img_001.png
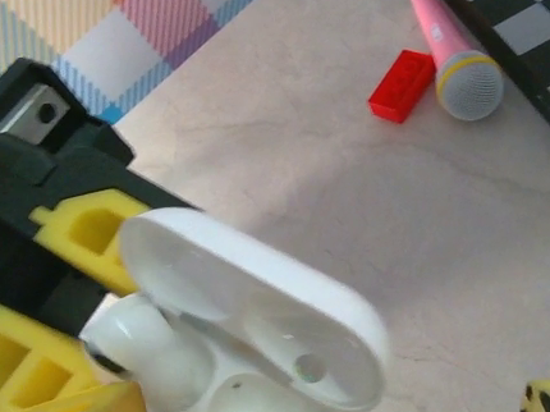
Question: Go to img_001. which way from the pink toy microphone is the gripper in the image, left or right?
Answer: left

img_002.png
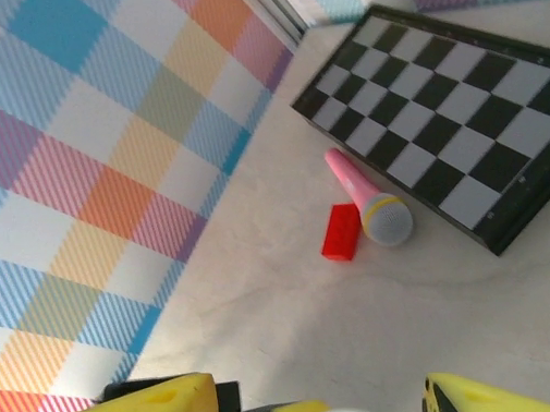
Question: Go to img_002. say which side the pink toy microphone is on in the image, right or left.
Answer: right

